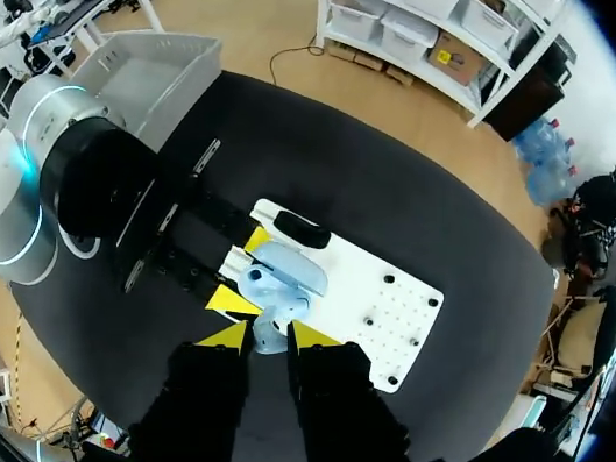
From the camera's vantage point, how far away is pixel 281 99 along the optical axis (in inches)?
14.12

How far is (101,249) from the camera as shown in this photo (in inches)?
11.38

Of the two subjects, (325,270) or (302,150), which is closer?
(325,270)

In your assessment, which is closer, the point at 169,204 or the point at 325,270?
the point at 169,204

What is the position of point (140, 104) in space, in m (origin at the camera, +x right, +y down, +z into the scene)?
(-0.317, -0.253, 0.350)

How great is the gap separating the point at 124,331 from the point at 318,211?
13.37 inches

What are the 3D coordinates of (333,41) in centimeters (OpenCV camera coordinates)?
(21.6, -126.7, 128.6)

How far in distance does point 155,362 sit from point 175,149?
32.6cm

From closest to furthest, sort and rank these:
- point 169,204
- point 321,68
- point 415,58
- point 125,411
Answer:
point 169,204 → point 125,411 → point 415,58 → point 321,68

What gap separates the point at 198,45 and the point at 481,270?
61.3cm

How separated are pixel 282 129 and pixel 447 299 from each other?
1.167 ft

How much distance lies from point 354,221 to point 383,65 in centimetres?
153.7

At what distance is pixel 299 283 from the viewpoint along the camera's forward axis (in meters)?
0.14

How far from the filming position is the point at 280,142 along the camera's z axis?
34.3 cm

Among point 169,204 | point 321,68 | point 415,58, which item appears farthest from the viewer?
point 321,68

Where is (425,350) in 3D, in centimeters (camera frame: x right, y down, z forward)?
(17.7, 17.2, 30.1)

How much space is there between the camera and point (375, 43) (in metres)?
1.15

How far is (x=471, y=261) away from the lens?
332 mm

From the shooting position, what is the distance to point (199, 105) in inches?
13.61

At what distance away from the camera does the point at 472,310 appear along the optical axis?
1.040 ft

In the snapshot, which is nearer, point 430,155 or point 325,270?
point 325,270

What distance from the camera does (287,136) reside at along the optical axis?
346mm

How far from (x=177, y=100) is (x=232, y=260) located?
255 mm
